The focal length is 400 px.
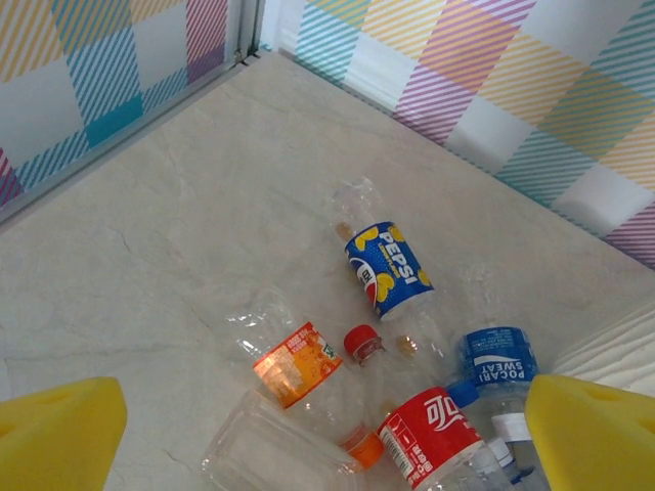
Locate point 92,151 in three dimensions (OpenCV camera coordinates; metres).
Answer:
(-0.270, -0.112, 0.470)

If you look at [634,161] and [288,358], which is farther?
[634,161]

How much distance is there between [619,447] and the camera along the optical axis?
0.066 m

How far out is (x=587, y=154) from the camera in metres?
0.502

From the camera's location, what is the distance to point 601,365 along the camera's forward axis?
28.6 centimetres

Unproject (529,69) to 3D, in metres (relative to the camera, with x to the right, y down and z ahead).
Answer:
(0.246, -0.210, 0.471)

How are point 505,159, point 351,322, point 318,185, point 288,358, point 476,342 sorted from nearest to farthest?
point 288,358 < point 476,342 < point 351,322 < point 318,185 < point 505,159

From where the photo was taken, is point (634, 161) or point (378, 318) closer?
point (378, 318)

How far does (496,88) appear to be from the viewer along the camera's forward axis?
502 millimetres

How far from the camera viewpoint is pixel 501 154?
1.821 feet

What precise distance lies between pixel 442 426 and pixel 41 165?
457mm

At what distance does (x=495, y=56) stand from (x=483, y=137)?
0.107 metres

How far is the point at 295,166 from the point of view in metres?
0.475

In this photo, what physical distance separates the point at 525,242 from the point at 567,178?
0.117 meters

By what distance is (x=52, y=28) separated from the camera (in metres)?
0.349

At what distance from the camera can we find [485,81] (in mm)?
502

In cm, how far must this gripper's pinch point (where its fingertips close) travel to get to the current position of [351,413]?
22.5

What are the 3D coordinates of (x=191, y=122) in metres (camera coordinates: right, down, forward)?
(-0.152, -0.147, 0.471)

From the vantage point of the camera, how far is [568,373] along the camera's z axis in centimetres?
31.7

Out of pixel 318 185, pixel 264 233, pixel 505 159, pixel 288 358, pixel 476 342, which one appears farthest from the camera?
pixel 505 159

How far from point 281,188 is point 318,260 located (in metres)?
0.098

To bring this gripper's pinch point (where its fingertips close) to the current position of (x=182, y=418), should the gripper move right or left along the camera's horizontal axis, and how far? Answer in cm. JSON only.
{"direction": "left", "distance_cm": 10.5}

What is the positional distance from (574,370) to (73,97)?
20.75 inches

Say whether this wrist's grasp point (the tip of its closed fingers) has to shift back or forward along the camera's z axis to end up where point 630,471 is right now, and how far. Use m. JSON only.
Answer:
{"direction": "back", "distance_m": 0.029}

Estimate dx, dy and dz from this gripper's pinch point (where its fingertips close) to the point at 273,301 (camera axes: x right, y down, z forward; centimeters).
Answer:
(-3.7, 0.6, 21.4)

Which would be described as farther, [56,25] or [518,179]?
[518,179]

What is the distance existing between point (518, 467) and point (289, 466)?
0.577ft
